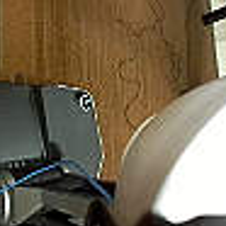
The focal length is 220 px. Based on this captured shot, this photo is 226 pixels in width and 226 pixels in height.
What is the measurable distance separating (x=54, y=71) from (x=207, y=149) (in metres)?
1.004

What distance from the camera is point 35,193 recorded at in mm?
397

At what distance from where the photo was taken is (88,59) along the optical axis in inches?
46.75

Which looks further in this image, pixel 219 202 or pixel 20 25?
pixel 20 25

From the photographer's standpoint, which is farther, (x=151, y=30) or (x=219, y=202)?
(x=151, y=30)

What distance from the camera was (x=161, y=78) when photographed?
5.657 ft

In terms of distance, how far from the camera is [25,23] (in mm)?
927

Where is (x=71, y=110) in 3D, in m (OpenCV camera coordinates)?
(-0.139, -0.008, 0.726)

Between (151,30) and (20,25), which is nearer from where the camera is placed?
(20,25)

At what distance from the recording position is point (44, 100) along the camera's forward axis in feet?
2.118

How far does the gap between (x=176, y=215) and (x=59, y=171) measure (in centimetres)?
50.1

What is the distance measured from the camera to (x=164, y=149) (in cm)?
11.0

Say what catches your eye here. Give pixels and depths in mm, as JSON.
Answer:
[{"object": "white bowl", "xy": [217, 151], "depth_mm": 105}]

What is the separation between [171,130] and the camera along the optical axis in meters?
0.116

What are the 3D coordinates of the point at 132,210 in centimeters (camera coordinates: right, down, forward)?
(0.9, 4.7, 11.0)

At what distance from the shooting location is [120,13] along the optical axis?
1389 millimetres

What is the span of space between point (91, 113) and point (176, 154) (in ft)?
2.276

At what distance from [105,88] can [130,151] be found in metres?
1.106
